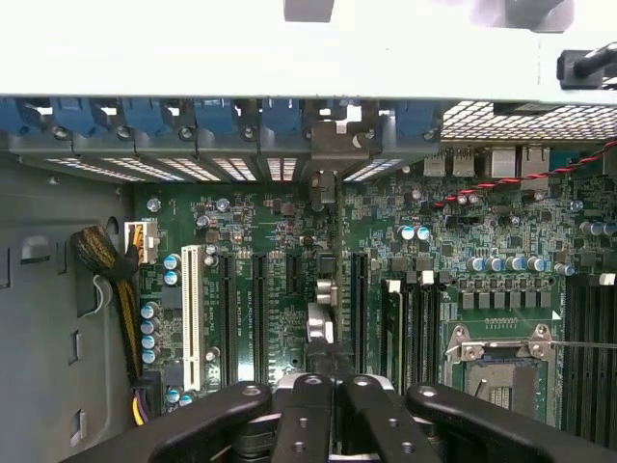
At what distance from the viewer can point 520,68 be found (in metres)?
0.09

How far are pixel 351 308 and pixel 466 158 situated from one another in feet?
0.38

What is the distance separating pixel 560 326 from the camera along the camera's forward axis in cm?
25.2

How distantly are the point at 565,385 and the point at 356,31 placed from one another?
275mm

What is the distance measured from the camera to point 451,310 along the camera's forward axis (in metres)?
0.25

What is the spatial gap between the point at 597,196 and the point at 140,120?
10.96 inches

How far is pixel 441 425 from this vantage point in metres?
0.10

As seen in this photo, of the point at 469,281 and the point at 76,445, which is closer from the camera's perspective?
the point at 76,445

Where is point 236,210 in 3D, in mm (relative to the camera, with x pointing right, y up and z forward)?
(-44, 16, 235)

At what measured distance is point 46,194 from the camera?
154 millimetres

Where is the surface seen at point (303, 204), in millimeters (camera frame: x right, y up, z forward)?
(-3, 20, 237)

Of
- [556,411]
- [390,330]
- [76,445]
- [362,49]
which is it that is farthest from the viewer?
[556,411]

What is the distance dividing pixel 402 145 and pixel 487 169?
118mm

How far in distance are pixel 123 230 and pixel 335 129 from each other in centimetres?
15.8

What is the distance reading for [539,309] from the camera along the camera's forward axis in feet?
0.82

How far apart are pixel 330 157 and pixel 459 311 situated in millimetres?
167

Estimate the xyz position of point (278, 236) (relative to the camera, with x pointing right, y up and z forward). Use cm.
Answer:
(-1.8, 0.0, 23.7)

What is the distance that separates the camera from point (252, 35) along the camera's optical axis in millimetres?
84

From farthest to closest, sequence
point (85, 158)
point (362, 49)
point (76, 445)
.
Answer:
point (76, 445) > point (85, 158) > point (362, 49)

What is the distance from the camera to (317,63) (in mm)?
85

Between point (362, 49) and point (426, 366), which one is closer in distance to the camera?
point (362, 49)

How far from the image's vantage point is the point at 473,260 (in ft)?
0.78

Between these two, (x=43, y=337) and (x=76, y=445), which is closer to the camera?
(x=43, y=337)
